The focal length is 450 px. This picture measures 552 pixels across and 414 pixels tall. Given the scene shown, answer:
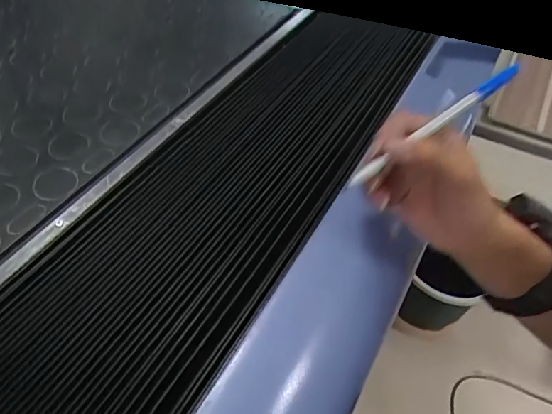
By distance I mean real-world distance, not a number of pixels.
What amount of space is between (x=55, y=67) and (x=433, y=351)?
1212 mm

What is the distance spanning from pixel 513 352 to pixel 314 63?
108.2 centimetres

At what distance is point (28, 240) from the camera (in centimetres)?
35.4

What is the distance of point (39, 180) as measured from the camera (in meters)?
0.39

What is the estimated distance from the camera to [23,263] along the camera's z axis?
0.34m

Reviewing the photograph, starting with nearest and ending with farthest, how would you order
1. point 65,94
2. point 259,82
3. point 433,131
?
point 433,131
point 65,94
point 259,82

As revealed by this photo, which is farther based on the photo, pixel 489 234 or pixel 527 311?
pixel 527 311

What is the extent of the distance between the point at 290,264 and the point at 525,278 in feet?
0.62

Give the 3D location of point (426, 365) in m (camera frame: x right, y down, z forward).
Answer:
(0.415, 0.443, 1.321)

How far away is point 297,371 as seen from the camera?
14.23 inches

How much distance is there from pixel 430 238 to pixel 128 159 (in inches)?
11.07

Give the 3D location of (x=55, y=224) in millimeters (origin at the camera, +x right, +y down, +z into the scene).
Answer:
(-187, 15, 363)

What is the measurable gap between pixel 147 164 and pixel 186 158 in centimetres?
11.1

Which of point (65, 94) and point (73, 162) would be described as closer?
point (73, 162)

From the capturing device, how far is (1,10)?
0.56 m

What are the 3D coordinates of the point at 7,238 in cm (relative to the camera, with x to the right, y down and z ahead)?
(-22.3, 2.6, 35.2)

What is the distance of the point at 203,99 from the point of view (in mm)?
503

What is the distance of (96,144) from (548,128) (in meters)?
0.81

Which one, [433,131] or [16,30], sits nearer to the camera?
[433,131]

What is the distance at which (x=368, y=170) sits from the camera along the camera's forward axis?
333 millimetres

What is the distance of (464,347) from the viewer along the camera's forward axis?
52.10 inches

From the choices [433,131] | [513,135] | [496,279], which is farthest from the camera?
[513,135]

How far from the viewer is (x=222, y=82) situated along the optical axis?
1.741 feet
